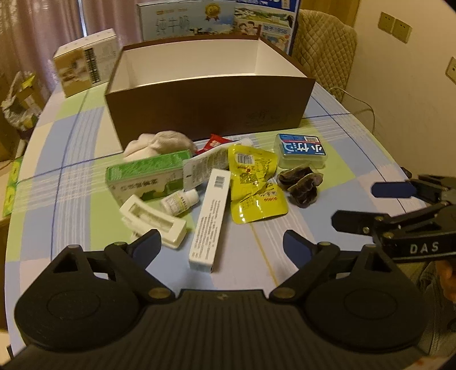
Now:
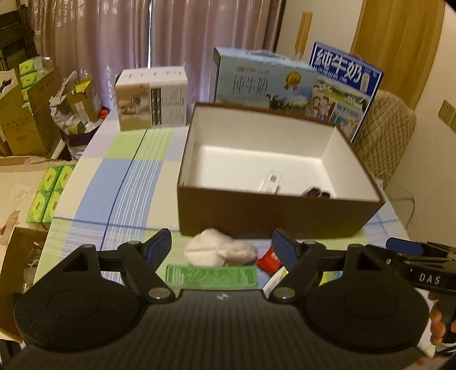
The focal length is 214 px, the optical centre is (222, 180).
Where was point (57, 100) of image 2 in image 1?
[8, 102]
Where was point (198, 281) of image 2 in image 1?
[135, 172]
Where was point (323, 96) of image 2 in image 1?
[248, 21]
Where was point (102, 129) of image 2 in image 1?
[50, 103]
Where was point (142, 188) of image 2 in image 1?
[88, 130]
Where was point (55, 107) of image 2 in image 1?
[7, 109]
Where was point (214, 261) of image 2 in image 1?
[149, 154]
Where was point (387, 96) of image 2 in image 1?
[318, 14]
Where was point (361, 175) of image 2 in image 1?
[290, 67]
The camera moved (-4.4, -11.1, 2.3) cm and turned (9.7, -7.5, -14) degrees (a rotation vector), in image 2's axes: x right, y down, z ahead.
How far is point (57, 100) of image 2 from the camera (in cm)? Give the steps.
In image 1: (8, 102)
Lens distortion: too large to triangulate
Depth ≈ 73.7 cm
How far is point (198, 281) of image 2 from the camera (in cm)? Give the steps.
In image 1: (135, 172)
Lens distortion: too large to triangulate
Depth ≈ 23.7 cm
